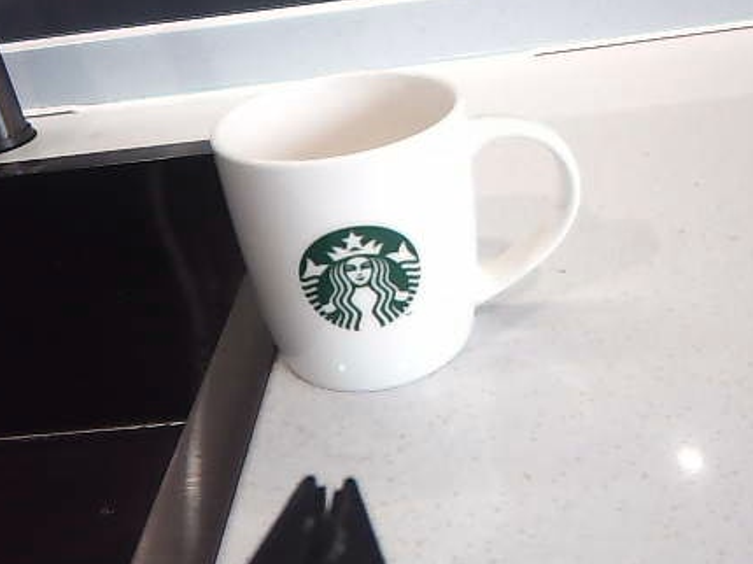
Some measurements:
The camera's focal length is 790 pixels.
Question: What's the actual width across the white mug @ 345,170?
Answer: ~11.8 centimetres

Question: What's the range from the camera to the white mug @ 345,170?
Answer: ~23.5 centimetres

